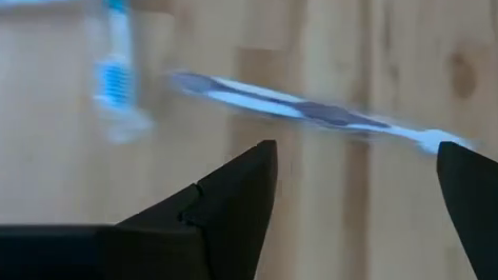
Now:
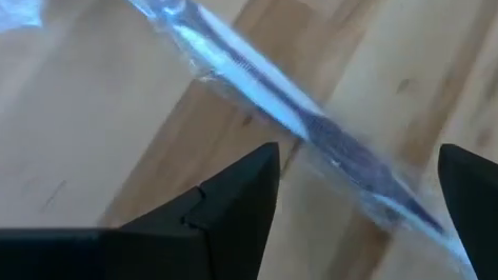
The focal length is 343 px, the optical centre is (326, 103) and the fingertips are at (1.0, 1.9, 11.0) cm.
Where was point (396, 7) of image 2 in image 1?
[314, 26]
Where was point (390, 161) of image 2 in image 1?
[350, 106]
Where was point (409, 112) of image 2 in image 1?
[348, 77]
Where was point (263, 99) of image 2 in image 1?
[271, 108]
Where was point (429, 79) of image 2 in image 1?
[350, 55]
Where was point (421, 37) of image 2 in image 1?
[336, 35]
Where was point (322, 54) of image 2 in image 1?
[288, 70]
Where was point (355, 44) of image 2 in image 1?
[302, 57]
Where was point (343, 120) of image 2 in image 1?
[317, 98]
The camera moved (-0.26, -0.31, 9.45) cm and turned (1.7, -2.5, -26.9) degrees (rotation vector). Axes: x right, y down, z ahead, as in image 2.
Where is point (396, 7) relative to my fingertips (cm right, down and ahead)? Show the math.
In image 1: (314, 26)
Lens distortion: small
Without the rotation = (314, 26) rotated by (-1.7, 2.5, 26.9) degrees = (362, 42)
Disparity in y = 42 − 7 = 35 px
Pixels from centre = 42 − 103 = -61 px
Depth = (focal length × move down − pixels from centre × move ahead) ÷ disparity = (343 × (-0.31) − (-61) × 9.45) ÷ 35 = (-106.33 − (-576.45)) ÷ 35 = 470.12 ÷ 35 = 13.4 cm
Right of the camera = (x − centre x) × depth ÷ focal length = (396 − 326) × 13.4 ÷ 343 = 2.7 cm
Down from the camera = (y − centre y) × depth ÷ focal length = (7 − 103) × 13.4 ÷ 343 = -3.8 cm
Offset = (right, down, depth) − fingertips = (2.7, -3.8, 13.4) − (1.0, 1.9, 11.0) = (1.7, -5.7, 2.4) cm
Between the fingers? no
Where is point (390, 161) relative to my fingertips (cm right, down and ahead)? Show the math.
In image 1: (350, 106)
Lens distortion: small
Without the rotation = (350, 106) rotated by (-1.7, 2.5, 26.9) degrees = (358, 130)
Disparity in x = 358 − 390 = -32 px
Pixels from centre = 358 − 326 = 32 px
Depth = (focal length × move right − pixels from centre × move ahead) ÷ disparity = (343 × (-0.26) − 32 × 9.45) ÷ (-32) = (-89.18 − 302.4) ÷ (-32) = -391.58 ÷ (-32) = 12.2 cm
Right of the camera = (x − centre x) × depth ÷ focal length = (390 − 326) × 12.2 ÷ 343 = 2.3 cm
Down from the camera = (y − centre y) × depth ÷ focal length = (161 − 103) × 12.2 ÷ 343 = 2.1 cm
Offset = (right, down, depth) − fingertips = (2.3, 2.1, 12.2) − (1.0, 1.9, 11.0) = (1.3, 0.2, 1.2) cm
Between the fingers? maybe
